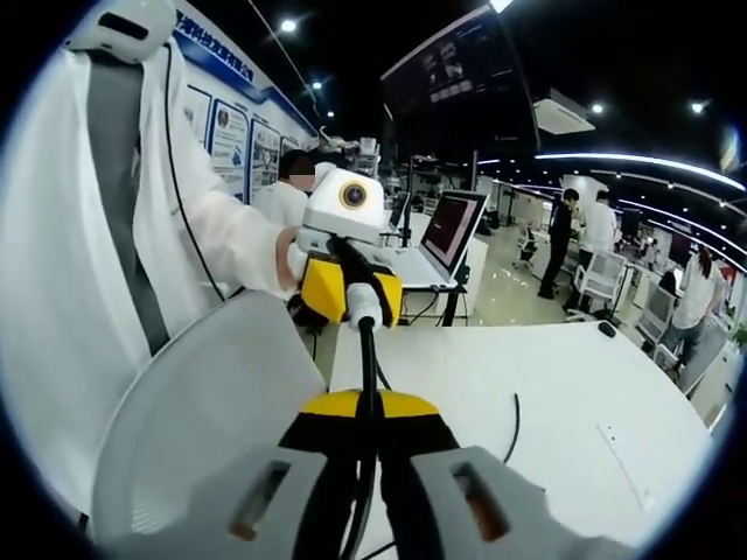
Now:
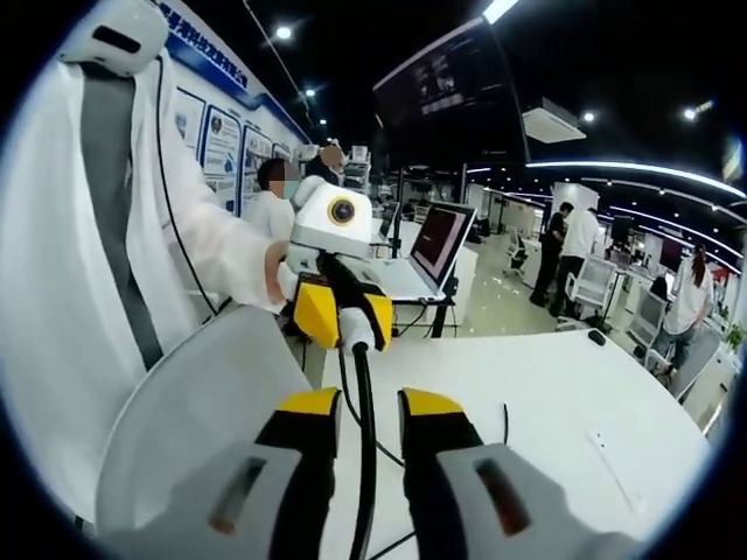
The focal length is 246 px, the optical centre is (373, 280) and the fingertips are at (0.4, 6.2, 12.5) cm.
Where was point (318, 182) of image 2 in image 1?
[329, 168]
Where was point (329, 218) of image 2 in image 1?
[341, 202]
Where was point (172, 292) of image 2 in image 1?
[180, 278]
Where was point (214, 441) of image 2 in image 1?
[222, 435]
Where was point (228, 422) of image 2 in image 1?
[237, 415]
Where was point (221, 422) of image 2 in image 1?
[229, 415]
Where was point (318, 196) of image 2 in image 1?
[329, 181]
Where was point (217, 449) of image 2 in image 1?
[236, 451]
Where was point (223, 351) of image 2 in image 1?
[232, 337]
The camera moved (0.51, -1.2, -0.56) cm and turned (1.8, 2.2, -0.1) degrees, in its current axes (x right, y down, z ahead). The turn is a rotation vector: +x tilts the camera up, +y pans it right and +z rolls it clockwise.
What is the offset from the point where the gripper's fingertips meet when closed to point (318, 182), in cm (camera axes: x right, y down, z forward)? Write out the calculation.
Match in image 1: (329, 168)
Lens distortion: too large to triangulate
Depth by eye: about 24.1 cm
Right of the camera: about -5.9 cm
Down from the camera: about -10.3 cm
From the fingertips = (right, down, depth) - fingertips = (-5.9, -10.3, 24.1) - (0.4, 6.2, 12.5) = (-6.3, -16.5, 11.6) cm
Would the fingertips close on that exact spot? no
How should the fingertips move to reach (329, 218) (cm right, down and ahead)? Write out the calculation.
Match in image 1: (341, 202)
Lens distortion: too large to triangulate
Depth by eye: about 22.8 cm
Right of the camera: about -4.2 cm
Down from the camera: about -5.9 cm
From the fingertips = (right, down, depth) - fingertips = (-4.2, -5.9, 22.8) - (0.4, 6.2, 12.5) = (-4.6, -12.1, 10.3) cm
Would the fingertips close on that exact spot? no
